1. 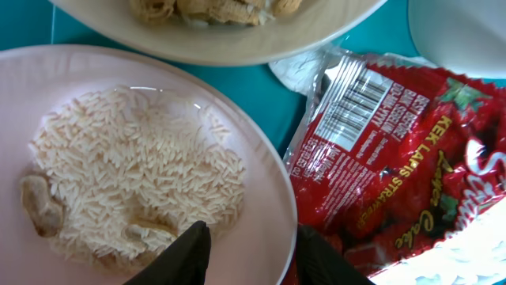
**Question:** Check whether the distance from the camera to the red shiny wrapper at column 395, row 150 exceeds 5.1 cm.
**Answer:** yes

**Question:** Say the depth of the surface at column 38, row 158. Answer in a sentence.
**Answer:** Looking through the camera, the surface at column 38, row 158 is about 10.5 cm away.

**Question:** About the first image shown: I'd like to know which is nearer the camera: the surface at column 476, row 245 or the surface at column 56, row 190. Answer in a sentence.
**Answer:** Depth-wise, of the surface at column 476, row 245 and the surface at column 56, row 190, the nearer is the surface at column 56, row 190.

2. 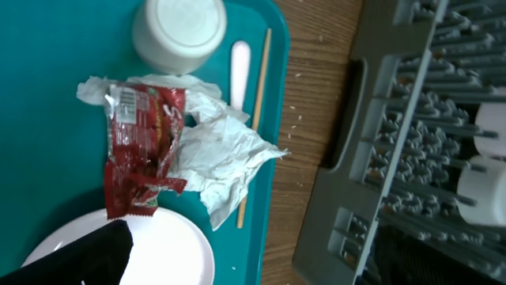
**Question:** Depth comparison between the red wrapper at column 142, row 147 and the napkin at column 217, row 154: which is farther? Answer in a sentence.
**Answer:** Of the red wrapper at column 142, row 147 and the napkin at column 217, row 154, the one farther from the camera is the napkin.

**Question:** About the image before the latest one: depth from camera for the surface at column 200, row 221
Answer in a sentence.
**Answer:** Looking through the camera, the surface at column 200, row 221 is about 9.1 cm away.

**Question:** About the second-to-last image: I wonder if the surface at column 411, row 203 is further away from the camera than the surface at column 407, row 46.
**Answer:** no

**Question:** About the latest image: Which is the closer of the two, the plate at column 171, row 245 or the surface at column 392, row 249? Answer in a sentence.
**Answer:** Comparing the plate at column 171, row 245 and the surface at column 392, row 249, the smaller distance from the camera belongs to the surface at column 392, row 249.

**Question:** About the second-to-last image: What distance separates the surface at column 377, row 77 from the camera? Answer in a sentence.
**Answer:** The surface at column 377, row 77 lies at roughly 9.7 cm from the camera.

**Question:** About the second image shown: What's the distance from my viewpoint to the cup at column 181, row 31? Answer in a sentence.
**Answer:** The estimated depth of the cup at column 181, row 31 from the camera is 17.9 cm.

